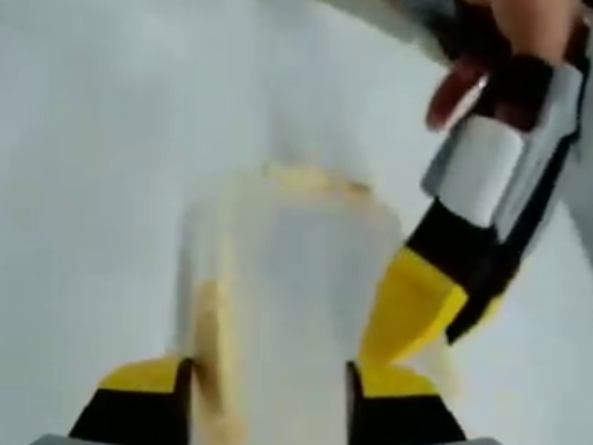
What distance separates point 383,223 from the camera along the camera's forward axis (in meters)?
0.30

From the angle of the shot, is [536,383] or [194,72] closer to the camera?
[194,72]

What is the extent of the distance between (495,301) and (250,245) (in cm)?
14.5

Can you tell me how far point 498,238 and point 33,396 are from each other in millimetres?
199

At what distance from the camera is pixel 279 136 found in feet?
0.94

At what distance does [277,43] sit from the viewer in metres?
0.38

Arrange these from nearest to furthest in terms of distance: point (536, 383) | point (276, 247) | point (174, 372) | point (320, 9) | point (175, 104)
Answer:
point (174, 372), point (276, 247), point (175, 104), point (536, 383), point (320, 9)

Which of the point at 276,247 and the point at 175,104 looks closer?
the point at 276,247

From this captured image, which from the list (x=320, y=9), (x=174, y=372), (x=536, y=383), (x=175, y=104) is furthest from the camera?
(x=320, y=9)

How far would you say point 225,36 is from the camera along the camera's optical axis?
1.108 ft

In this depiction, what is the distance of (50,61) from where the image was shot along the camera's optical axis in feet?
0.69

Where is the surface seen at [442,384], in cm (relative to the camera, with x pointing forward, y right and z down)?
(24.2, 11.4, 12.4)

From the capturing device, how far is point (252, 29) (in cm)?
37.3

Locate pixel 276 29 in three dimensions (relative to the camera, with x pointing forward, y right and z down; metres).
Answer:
(0.402, -0.021, -0.238)

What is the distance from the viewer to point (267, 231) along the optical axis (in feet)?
0.77

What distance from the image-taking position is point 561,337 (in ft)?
1.29

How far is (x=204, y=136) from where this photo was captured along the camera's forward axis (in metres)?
0.25

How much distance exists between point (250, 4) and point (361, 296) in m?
0.39

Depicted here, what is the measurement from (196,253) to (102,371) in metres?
0.09

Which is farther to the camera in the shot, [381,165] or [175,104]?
[381,165]

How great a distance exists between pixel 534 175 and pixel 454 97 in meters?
0.08

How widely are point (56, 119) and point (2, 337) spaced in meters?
0.14

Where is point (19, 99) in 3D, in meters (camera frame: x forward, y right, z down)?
(0.183, -0.188, -0.083)
